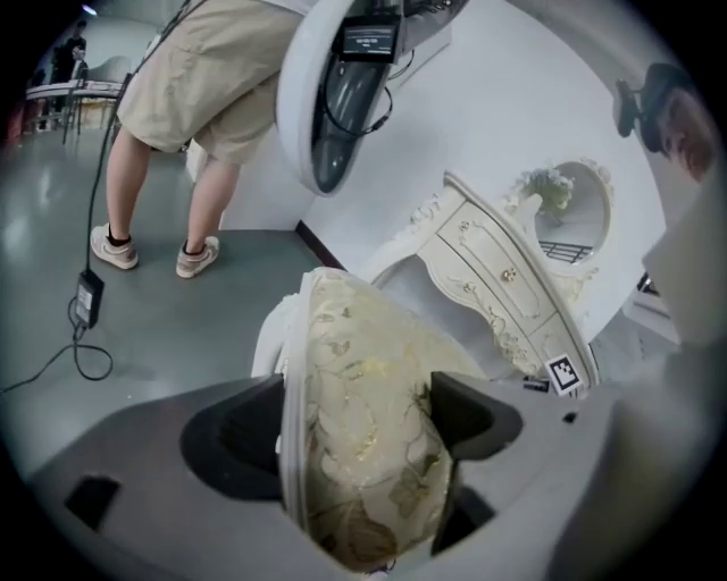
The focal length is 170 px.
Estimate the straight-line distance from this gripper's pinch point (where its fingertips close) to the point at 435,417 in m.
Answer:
0.054

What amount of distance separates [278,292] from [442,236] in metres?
0.714

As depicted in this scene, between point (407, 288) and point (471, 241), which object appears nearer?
point (471, 241)

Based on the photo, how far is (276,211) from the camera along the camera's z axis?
94.8 cm

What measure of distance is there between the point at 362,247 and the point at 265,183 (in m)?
0.666

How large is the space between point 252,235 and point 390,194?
831 mm

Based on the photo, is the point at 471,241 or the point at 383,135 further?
the point at 383,135

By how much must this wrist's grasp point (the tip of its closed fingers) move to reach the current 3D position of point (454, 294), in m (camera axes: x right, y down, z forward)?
(0.230, -0.046, 0.310)

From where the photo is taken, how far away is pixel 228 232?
75.7 centimetres

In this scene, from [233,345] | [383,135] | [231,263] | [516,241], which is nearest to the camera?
[516,241]

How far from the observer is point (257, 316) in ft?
2.001

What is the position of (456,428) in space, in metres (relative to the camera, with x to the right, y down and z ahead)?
(0.054, 0.081, 0.078)

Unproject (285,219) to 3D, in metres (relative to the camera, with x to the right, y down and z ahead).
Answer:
(-0.534, -0.494, 1.061)

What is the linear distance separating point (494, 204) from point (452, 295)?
25.2 cm

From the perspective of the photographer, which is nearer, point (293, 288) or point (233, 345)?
point (233, 345)

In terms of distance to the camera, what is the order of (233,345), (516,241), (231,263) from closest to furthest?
(516,241) → (233,345) → (231,263)

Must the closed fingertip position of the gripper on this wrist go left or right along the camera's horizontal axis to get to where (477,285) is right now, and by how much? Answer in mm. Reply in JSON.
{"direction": "right", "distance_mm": 282}

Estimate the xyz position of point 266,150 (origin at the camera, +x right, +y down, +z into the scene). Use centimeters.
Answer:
(-45.2, -65.8, 59.8)

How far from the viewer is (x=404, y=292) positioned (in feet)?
3.180

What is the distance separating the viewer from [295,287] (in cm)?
85.4

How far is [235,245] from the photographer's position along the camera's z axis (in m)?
0.738

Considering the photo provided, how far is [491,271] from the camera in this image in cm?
37.1

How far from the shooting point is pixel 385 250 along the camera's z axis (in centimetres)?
46.7

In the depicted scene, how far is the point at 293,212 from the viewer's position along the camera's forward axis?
42.19 inches

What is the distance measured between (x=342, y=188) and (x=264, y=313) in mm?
892

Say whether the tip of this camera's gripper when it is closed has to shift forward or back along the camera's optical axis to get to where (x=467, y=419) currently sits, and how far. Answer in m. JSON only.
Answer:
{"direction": "back", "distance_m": 0.040}

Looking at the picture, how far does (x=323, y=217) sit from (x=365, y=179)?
0.381 metres
